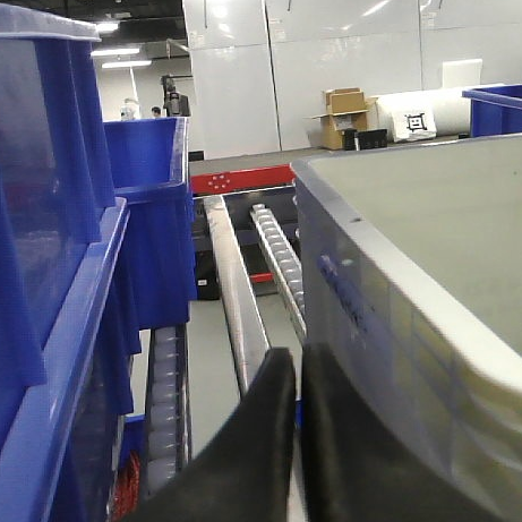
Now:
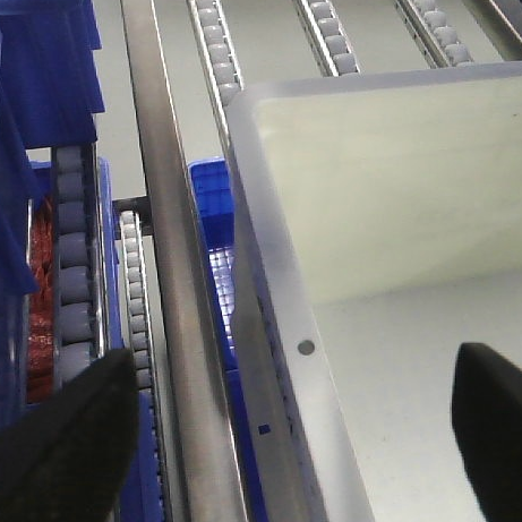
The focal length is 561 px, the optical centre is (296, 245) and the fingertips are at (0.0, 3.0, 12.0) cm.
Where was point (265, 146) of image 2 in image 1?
[322, 176]
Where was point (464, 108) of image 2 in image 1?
[469, 166]
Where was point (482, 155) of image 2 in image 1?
[499, 212]
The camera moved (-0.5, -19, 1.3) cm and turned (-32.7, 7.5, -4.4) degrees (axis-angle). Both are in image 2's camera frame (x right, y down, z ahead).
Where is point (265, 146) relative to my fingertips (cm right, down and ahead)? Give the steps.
Match in image 1: (322, 176)
Lens distortion: small
With the camera's turn undone = (322, 176) rotated by (32.7, -7.5, 4.4) degrees = (265, -222)
Disparity in y = -222 - 146 = -368 px
Pixels from centre = -222 - 245 = -467 px
Depth = (focal length * move down - pixels from centre * move ahead) / disparity = (561 * (-19) - (-467) * 1.3) / (-368) = (-10659 - (-607.1)) / (-368) = -10051.9 / (-368) = 27.3 cm
Right of the camera = (x - centre x) * depth / focal length = (265 - 296) * 27.3 / 561 = -1.5 cm
Down from the camera = (y - centre y) * depth / focal length = (146 - 245) * 27.3 / 561 = -4.8 cm
Offset = (right, down, depth) - fingertips = (-1.5, -4.8, 27.3) - (0.0, 3.0, 12.0) = (-1.5, -7.8, 15.3) cm
Between the fingers? no
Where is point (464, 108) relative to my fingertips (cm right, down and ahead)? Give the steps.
Match in image 1: (469, 166)
Lens distortion: small
With the camera's turn undone = (469, 166) rotated by (32.7, -7.5, 4.4) degrees = (448, -209)
Disparity in y = -209 - 108 = -317 px
Pixels from centre = -209 - 245 = -454 px
Depth = (focal length * move down - pixels from centre * move ahead) / disparity = (561 * (-19) - (-454) * 1.3) / (-317) = (-10659 - (-590.2)) / (-317) = -10068.8 / (-317) = 31.8 cm
Right of the camera = (x - centre x) * depth / focal length = (464 - 296) * 31.8 / 561 = 9.5 cm
Down from the camera = (y - centre y) * depth / focal length = (108 - 245) * 31.8 / 561 = -7.8 cm
Offset = (right, down, depth) - fingertips = (9.5, -7.8, 31.8) - (0.0, 3.0, 12.0) = (9.5, -10.8, 19.8) cm
Between the fingers? no
